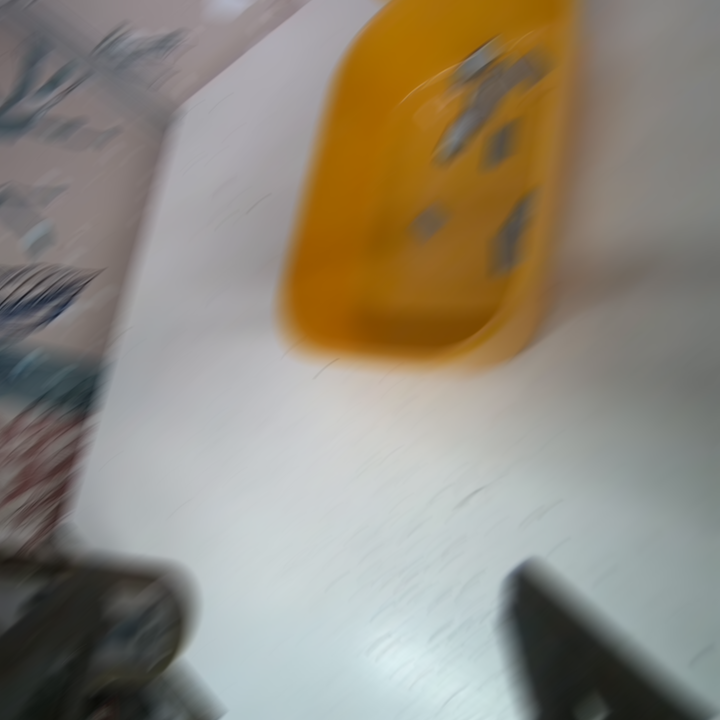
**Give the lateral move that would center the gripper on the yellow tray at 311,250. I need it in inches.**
0.3 inches right.

